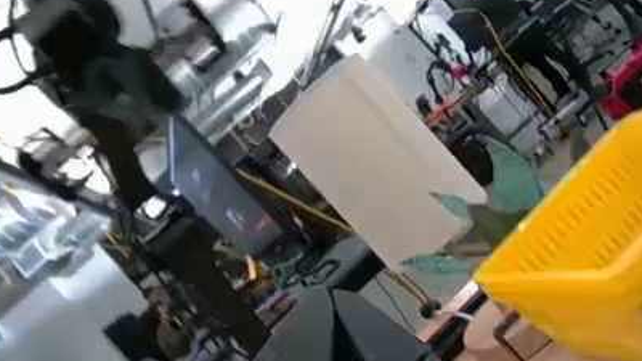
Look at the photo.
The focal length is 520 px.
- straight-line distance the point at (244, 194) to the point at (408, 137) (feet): 2
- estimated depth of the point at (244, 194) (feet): 4
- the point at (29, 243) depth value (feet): 13
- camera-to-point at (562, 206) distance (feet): 1
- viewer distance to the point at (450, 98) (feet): 15
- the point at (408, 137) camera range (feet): 2
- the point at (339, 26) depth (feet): 15
